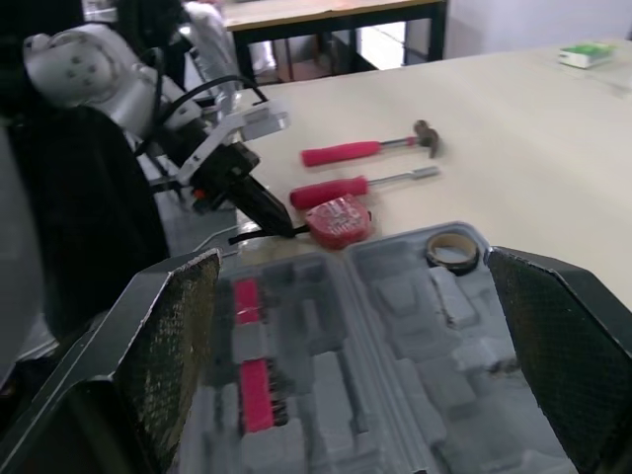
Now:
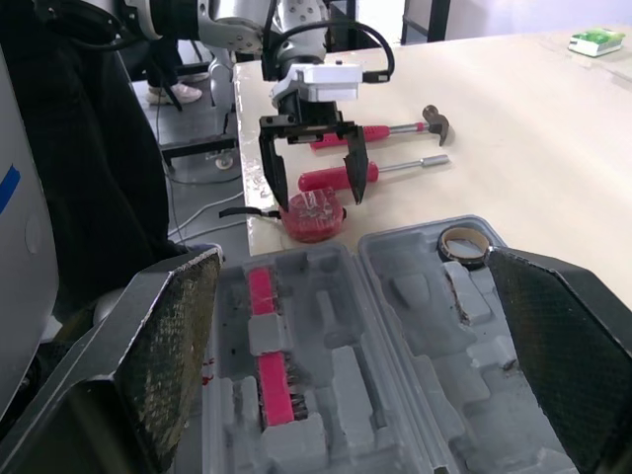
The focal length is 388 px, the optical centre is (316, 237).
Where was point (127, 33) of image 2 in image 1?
moved
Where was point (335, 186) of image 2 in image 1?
[324, 199]
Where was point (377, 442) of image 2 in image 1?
[357, 448]
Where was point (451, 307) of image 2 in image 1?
[437, 311]
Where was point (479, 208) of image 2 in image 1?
[467, 215]
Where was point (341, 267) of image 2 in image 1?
[326, 275]
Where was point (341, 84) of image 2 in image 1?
moved
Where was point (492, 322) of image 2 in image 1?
[478, 325]
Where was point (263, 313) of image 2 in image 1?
[247, 322]
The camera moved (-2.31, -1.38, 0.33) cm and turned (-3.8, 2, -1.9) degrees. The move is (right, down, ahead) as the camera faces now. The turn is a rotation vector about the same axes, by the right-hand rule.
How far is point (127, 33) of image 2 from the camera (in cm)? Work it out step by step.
Match in image 1: it moved, so can't triangulate
Estimated depth ~ 35.7 cm
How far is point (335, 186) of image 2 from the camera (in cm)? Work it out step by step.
Match in image 1: (324, 199)
Lens distortion: small
Corrected for the turn = (324, 199) rotated by (3.8, -2, 1.9) degrees = (312, 173)
Shift in x = 312 - 335 = -23 px
Pixels from centre = 312 - 316 = -4 px
Depth = (focal length * move right - pixels from centre * move ahead) / shift = (388 * (-2.31) - (-4) * 0.33) / (-23) = (-896.28 - (-1.32)) / (-23) = -894.96 / (-23) = 38.9 cm
